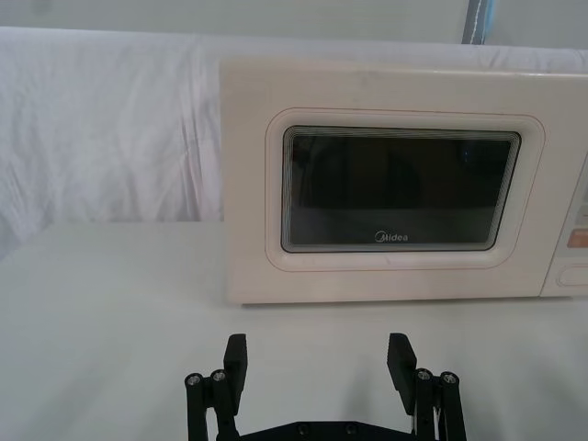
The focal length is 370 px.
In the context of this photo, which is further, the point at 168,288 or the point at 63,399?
the point at 168,288

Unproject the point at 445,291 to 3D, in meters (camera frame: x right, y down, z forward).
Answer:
(0.165, 0.079, 0.404)

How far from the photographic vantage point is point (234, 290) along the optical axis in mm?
378

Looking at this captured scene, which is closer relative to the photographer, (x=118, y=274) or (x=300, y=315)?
(x=300, y=315)

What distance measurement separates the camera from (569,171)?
1.164ft

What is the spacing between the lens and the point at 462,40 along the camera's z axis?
85.8 cm

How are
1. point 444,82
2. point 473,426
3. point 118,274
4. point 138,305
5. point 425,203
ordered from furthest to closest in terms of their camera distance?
point 118,274 → point 138,305 → point 425,203 → point 444,82 → point 473,426

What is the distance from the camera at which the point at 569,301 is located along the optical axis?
0.424 m

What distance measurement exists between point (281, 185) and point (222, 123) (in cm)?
7.6

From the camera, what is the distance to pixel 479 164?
1.153 ft

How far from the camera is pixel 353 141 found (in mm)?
330

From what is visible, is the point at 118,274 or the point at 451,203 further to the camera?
the point at 118,274

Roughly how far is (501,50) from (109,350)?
30.07 inches

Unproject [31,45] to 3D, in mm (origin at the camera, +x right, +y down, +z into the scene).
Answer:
(-415, -275, 565)

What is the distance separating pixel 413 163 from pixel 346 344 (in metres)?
0.187

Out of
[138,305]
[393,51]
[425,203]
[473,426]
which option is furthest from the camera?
[393,51]

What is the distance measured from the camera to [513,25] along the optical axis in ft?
2.829

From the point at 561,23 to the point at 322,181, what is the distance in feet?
3.020

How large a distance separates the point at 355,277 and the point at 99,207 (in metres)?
0.517

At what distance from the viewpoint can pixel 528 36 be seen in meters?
0.875

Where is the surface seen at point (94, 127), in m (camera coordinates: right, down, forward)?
(-0.346, -0.161, 0.619)

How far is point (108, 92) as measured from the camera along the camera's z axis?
1.974 ft

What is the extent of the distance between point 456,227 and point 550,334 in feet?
0.484
